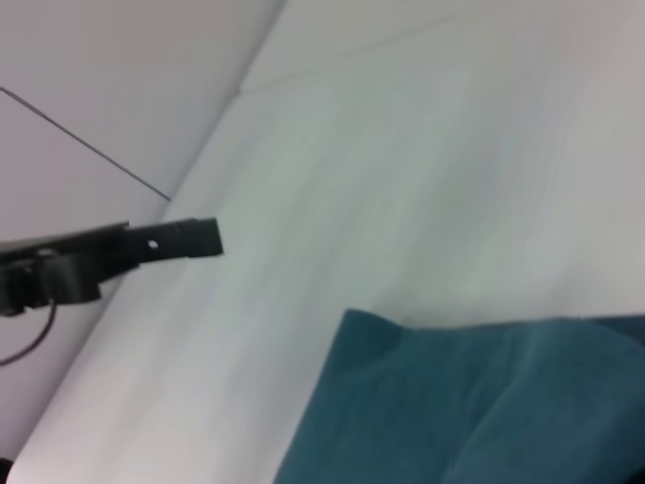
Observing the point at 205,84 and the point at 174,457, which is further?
the point at 205,84

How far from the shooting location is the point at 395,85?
21.14 inches

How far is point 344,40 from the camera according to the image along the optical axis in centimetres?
67.6

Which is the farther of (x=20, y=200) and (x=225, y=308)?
(x=20, y=200)

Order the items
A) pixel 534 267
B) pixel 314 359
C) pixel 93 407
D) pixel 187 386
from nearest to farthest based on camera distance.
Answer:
pixel 534 267, pixel 314 359, pixel 187 386, pixel 93 407

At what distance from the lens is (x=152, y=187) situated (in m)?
0.851

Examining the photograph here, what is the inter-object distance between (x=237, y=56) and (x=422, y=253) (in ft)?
1.998

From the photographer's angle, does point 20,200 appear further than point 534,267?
Yes

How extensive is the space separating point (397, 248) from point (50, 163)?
0.544 m

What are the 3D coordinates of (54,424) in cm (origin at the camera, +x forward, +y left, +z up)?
(73.5, 32.5, -21.3)

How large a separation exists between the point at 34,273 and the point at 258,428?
0.220 meters

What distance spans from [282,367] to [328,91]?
0.319 metres

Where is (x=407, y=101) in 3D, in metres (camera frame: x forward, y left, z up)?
(0.506, -0.066, 0.119)

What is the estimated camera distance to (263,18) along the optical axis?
2.995 ft

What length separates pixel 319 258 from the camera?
48.3 centimetres

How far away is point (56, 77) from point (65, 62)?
22mm

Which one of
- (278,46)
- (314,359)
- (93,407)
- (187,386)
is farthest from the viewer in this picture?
(278,46)

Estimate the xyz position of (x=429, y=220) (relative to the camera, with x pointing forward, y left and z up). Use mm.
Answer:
(405, -67, 16)

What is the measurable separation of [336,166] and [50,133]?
0.426m

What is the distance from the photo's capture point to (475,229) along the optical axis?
1.209 feet

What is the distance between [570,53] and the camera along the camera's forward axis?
0.386 m

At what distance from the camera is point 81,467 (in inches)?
24.12

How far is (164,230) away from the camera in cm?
30.7
